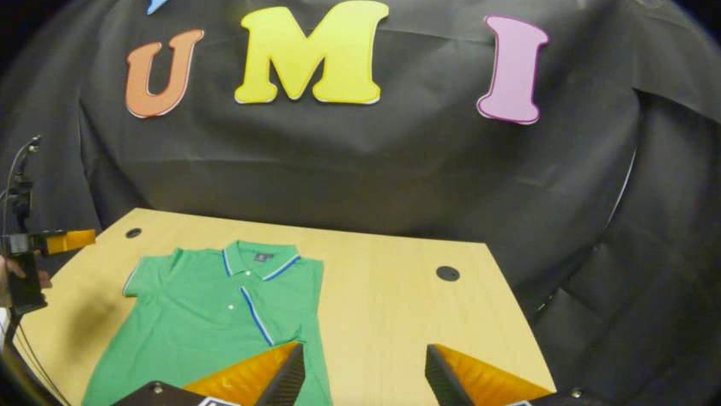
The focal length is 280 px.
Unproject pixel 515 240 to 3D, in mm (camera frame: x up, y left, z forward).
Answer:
(-109, -423, 665)

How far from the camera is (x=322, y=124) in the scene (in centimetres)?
60.2

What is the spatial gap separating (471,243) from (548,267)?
0.970 ft

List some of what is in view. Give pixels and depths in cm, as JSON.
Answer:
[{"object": "table", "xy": [386, 315], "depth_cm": 43.1}, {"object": "green shirt", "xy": [210, 324], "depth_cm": 37.1}]

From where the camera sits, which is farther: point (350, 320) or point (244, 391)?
point (350, 320)

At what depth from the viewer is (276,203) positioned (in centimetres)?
69.6

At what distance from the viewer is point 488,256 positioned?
628mm

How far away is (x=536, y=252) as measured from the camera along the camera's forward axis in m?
0.669

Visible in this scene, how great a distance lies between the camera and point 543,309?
2.460 feet

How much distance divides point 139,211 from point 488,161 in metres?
1.080

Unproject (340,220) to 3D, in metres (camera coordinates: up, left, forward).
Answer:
(-0.049, 0.051, 0.702)

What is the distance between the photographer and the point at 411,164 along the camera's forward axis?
2.022 ft

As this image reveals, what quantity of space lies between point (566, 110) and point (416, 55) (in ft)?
1.276

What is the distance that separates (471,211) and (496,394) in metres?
0.625

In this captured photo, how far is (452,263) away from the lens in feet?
1.938

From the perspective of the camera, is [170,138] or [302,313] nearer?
[302,313]

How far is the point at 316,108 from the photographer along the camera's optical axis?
0.589 m
